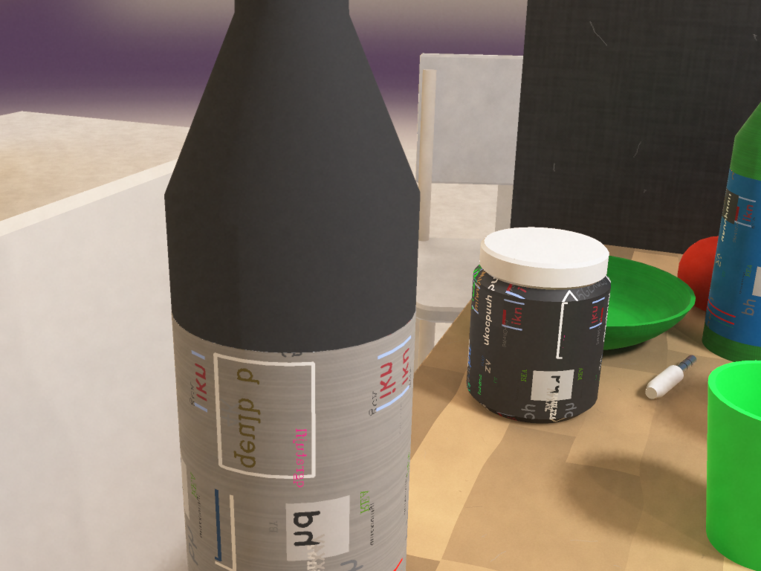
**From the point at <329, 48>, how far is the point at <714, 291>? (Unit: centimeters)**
45.0cm

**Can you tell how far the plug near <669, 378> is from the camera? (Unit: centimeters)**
55.1cm

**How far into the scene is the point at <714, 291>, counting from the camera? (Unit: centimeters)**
60.8cm

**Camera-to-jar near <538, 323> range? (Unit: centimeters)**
48.7cm

